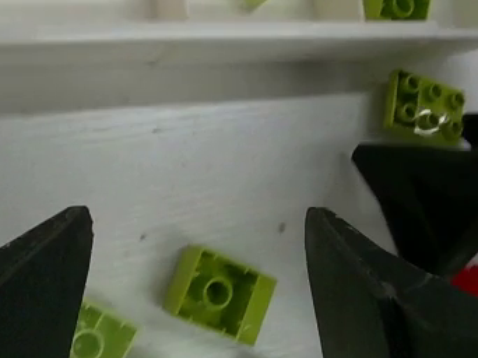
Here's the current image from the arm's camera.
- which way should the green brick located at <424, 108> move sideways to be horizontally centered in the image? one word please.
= left
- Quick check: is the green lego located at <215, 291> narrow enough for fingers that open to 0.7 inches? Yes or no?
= No.
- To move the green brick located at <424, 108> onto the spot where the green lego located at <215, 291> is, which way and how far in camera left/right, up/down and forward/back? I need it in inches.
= left by 4.3; down by 3.3; back by 2.0
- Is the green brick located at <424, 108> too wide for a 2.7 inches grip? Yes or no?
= No.
